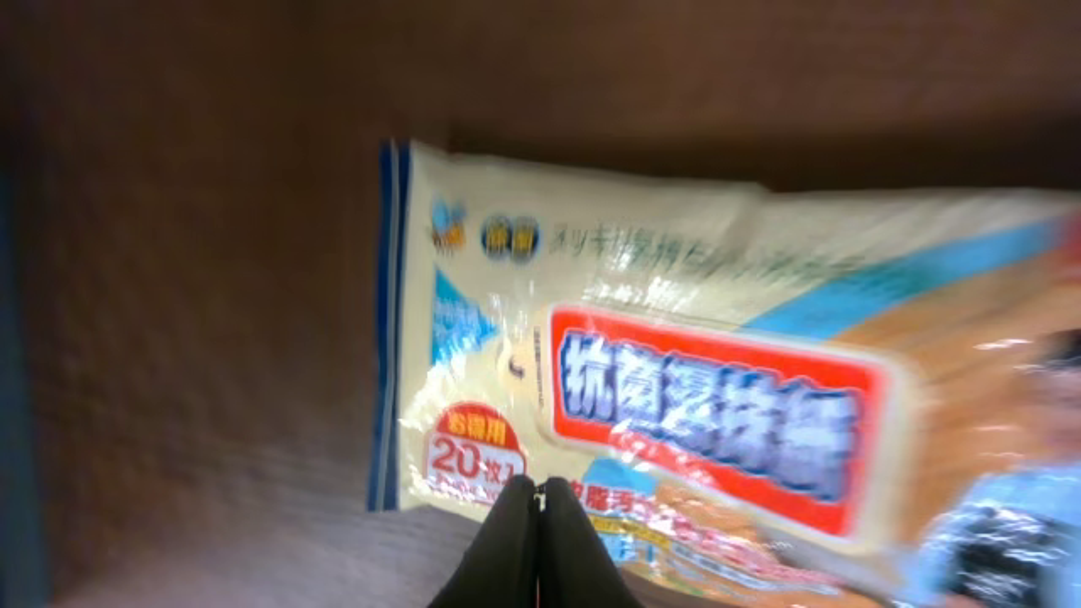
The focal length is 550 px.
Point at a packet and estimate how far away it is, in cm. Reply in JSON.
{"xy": [730, 352], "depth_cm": 13.6}
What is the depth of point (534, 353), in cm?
16.3
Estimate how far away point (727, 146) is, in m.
0.161
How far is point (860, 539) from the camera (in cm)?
12.7
